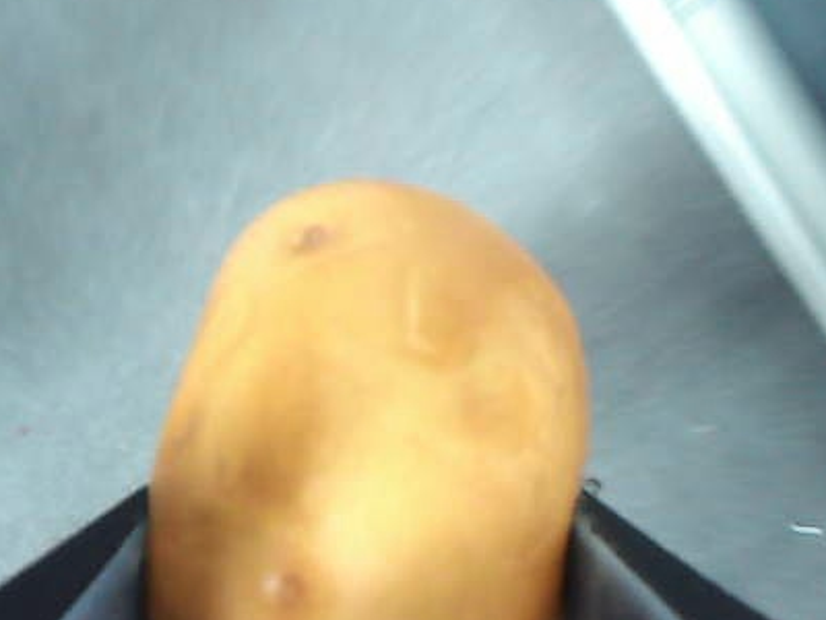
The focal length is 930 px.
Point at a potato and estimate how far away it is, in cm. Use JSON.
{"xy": [368, 461], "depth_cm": 9.7}
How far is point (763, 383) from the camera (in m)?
0.342
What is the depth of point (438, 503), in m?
0.097
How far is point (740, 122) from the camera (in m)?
0.309
